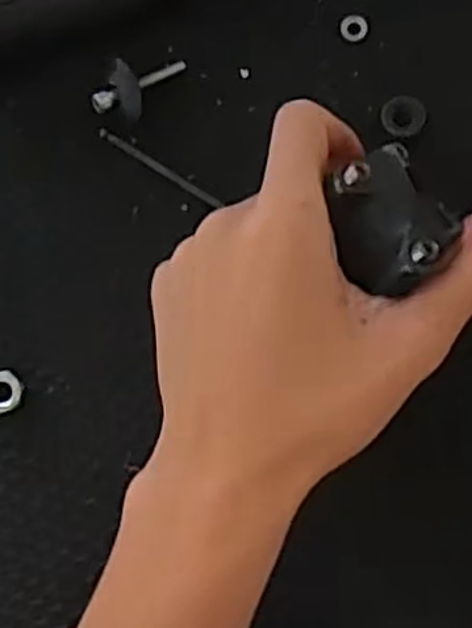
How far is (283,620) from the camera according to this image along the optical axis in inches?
15.19

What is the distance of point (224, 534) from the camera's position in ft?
0.807

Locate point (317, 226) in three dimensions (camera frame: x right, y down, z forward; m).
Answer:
(0.025, -0.027, 0.249)

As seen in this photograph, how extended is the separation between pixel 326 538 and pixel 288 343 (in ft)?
0.593

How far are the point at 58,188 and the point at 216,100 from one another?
0.265 ft

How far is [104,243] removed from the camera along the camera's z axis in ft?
1.166

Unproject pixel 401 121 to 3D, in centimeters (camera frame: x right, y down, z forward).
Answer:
(7.2, -8.4, 35.4)

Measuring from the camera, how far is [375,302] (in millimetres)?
262

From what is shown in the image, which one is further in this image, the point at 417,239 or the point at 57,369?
the point at 57,369

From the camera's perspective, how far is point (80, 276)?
0.353 m

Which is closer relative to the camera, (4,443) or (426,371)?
(426,371)

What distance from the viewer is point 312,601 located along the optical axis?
389 millimetres

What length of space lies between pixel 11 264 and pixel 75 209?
0.037 m

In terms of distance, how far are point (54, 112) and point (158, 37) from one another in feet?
0.190

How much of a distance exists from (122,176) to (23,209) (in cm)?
4.6

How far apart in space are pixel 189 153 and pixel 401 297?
0.456 feet

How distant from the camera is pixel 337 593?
0.389m

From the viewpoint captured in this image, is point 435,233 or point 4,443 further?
point 4,443

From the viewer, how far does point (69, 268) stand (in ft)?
1.159

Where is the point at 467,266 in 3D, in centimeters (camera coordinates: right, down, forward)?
(7.4, -1.6, 26.4)

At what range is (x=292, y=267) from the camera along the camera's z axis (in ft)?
0.806
